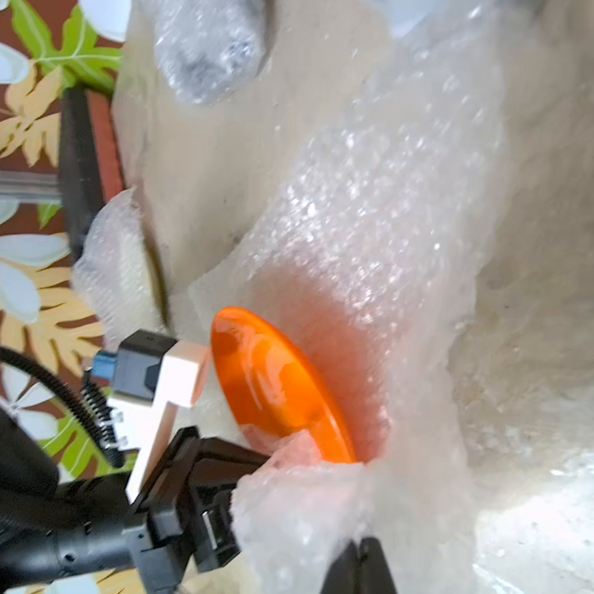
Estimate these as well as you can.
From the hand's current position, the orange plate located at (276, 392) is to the left.
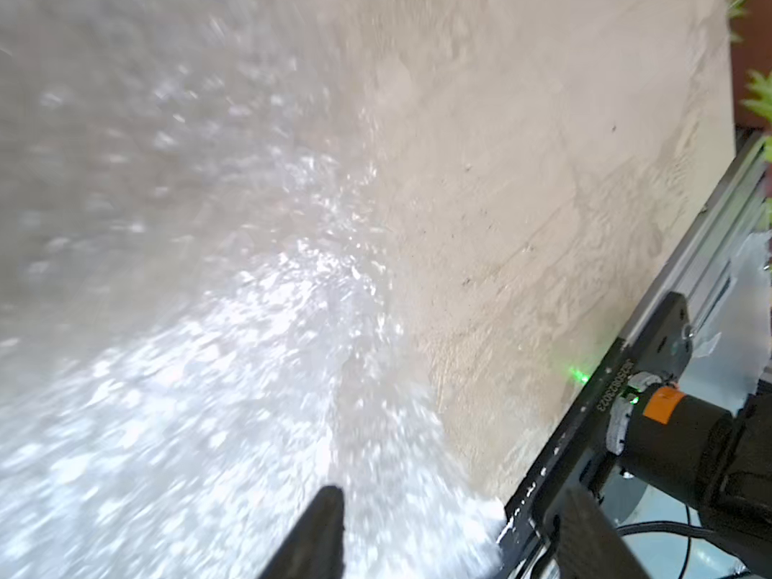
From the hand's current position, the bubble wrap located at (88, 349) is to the left.
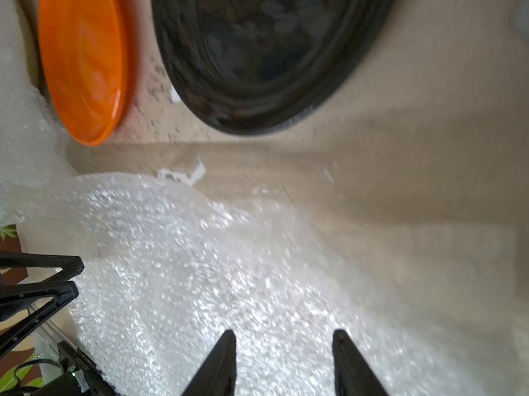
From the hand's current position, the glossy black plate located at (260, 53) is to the left.
